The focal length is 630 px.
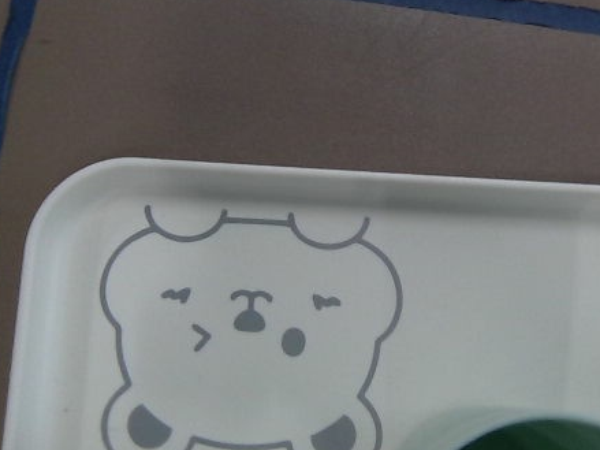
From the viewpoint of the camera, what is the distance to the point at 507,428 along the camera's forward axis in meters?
0.209

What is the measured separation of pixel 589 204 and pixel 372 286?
8.2cm

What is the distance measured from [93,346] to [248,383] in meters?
0.054

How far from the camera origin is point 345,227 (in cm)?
22.1

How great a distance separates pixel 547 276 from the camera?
214mm

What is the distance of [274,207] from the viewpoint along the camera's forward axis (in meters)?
0.223

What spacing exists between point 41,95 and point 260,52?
0.080 metres

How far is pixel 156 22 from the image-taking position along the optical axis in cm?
23.6

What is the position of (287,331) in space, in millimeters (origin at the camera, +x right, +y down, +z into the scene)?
(-4, 37, 218)

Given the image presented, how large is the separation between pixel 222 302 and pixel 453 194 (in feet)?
0.290

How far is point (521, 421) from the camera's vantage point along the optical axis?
0.663 feet

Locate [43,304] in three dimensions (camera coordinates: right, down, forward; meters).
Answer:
(-0.085, 0.026, 0.219)

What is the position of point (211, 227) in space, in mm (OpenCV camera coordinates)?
(-31, 1, 224)

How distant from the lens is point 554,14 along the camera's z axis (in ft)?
0.743

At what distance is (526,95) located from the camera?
22.3 cm

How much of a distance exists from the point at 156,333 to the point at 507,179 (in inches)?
5.26

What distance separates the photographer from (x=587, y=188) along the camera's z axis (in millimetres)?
212

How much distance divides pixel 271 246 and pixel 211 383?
0.050 metres
